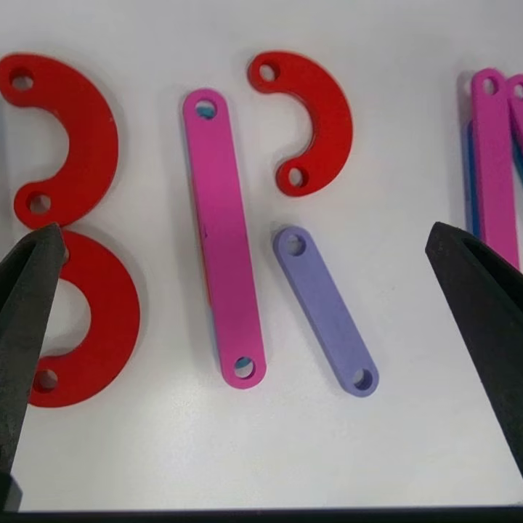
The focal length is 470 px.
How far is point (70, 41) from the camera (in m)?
0.202
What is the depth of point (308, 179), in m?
0.219
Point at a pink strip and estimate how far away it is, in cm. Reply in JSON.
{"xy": [215, 179], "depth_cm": 20.7}
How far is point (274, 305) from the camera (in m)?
0.219
